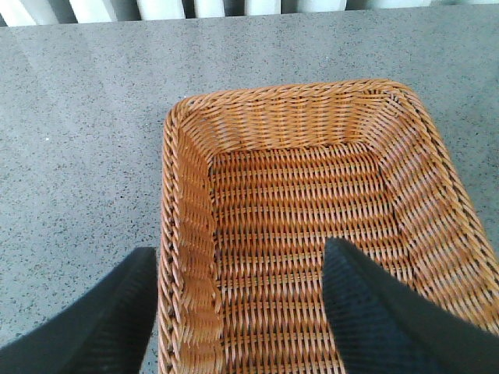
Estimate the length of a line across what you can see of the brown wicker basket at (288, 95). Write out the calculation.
True span ≈ 25.1 cm
Edges: (161, 226), (481, 226)
Span in the image = 481 - 161 = 320 px
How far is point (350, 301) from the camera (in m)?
0.097
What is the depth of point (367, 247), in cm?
34.6
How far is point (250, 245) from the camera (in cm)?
34.9
